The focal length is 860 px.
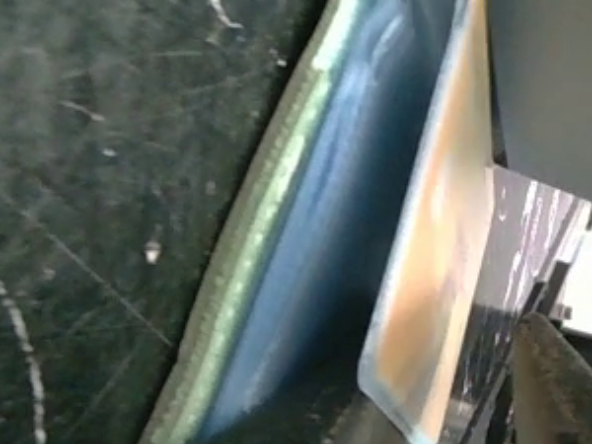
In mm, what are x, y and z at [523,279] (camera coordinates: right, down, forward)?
(110, 28, 401)

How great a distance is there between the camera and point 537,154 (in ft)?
0.570

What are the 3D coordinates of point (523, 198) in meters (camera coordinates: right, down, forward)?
(0.088, -0.009, 0.319)

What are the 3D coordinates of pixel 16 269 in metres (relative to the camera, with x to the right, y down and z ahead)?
(-0.020, 0.004, 0.068)

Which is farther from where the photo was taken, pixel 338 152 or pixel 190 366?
pixel 338 152

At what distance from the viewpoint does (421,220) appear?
0.119 metres

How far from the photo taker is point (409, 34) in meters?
0.130

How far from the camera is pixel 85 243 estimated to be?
2.97 inches

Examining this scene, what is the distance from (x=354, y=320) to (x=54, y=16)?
0.278ft

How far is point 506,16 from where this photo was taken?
0.145 meters

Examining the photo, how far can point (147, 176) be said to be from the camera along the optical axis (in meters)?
0.081

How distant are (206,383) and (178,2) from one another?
0.042m

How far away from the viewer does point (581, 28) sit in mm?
137

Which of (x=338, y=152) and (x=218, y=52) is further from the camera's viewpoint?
(x=338, y=152)

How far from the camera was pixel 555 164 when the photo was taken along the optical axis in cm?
17.3

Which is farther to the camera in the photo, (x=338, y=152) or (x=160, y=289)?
(x=338, y=152)

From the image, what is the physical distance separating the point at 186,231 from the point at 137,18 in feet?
0.078

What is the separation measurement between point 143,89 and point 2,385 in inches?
1.04

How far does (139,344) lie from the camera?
8.7 cm

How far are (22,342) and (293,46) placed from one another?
0.048 meters
